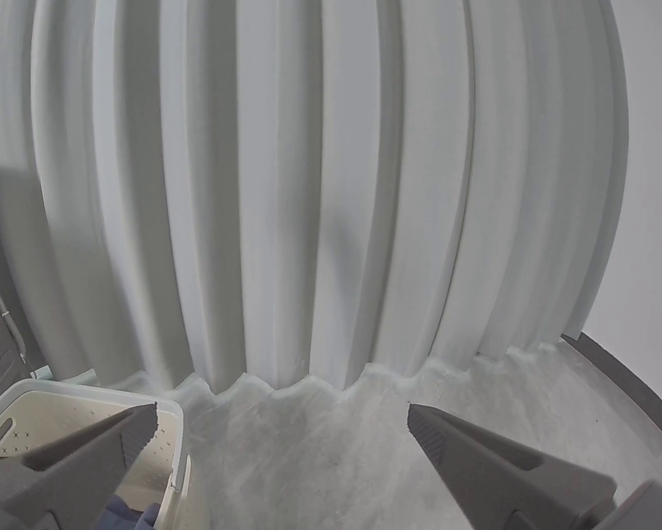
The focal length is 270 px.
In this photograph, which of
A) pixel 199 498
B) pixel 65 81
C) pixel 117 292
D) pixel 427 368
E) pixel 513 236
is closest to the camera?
pixel 199 498

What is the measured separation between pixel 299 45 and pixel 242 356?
858mm

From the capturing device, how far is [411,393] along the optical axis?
852 mm

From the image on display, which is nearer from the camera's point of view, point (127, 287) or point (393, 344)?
point (127, 287)

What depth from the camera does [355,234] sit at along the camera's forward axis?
2.180 ft

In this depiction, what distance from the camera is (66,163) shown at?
0.45 meters

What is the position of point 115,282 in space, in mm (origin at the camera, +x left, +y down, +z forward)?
(623, 50, 624)

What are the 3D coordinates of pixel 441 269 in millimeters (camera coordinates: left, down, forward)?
(-311, 11, 746)

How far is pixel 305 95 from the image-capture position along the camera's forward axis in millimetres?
549

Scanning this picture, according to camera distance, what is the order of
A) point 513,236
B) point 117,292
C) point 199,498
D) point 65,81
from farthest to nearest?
point 513,236 > point 117,292 > point 65,81 > point 199,498

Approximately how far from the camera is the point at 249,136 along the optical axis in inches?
22.60

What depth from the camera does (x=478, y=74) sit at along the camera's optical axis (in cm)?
64.1

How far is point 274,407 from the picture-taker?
2.452ft

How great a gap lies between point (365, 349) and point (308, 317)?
21.6cm

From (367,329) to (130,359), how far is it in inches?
30.65

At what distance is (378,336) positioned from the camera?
89.0 cm

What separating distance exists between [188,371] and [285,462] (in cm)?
42.9

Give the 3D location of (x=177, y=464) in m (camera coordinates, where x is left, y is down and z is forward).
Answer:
(0.176, 0.246, 0.242)

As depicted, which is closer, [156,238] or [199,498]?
[199,498]

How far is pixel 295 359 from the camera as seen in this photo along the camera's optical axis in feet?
2.58

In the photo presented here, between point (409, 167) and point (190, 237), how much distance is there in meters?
0.59

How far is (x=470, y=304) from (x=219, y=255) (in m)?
0.79

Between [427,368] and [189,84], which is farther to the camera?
[427,368]
